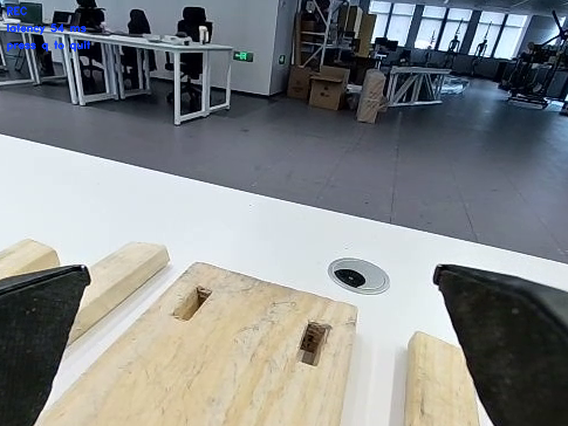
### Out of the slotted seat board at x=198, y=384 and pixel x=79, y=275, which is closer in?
Pixel x=79, y=275

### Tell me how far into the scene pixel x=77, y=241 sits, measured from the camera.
Around 13.5 inches

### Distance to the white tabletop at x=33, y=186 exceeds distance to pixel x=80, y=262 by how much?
Around 5.1 inches

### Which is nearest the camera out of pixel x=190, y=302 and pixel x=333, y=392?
Pixel x=333, y=392

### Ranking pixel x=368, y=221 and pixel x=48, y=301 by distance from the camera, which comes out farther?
Pixel x=368, y=221

